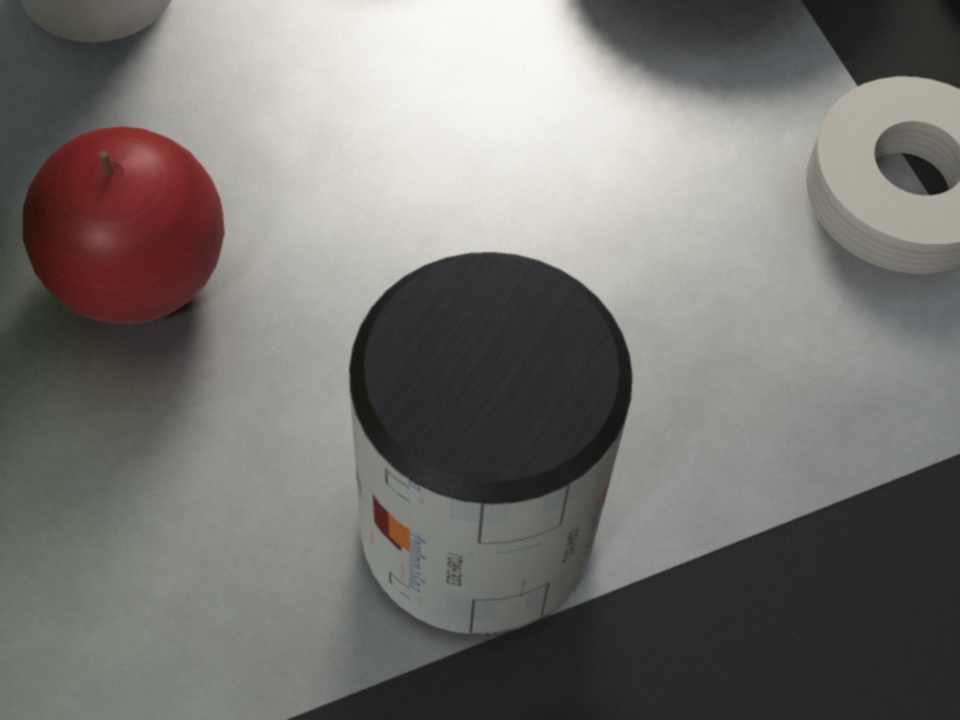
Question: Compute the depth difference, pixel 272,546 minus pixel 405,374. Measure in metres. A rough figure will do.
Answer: 0.09 m

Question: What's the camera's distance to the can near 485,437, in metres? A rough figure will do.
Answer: 0.40 m

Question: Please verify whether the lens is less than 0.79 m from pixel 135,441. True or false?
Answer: true

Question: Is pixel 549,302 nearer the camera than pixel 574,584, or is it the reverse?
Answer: pixel 549,302

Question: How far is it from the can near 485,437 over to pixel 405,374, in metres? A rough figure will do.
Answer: 0.03 m

